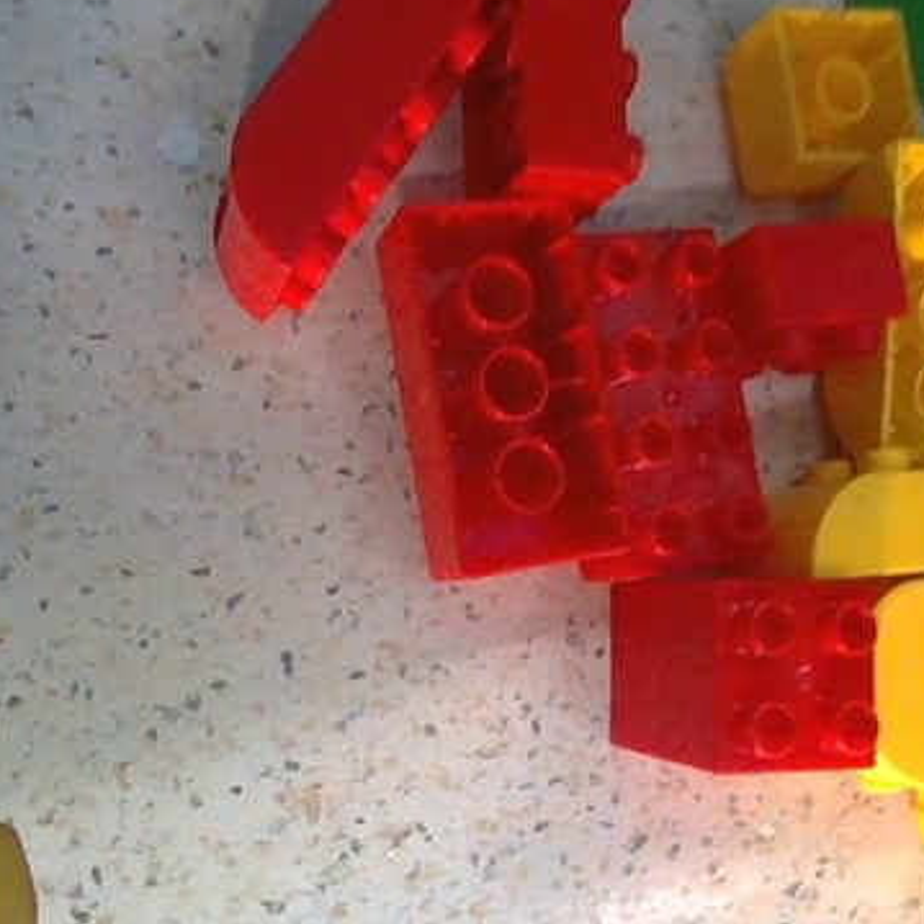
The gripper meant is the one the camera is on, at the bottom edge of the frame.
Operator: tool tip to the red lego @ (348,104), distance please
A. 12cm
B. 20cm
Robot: A
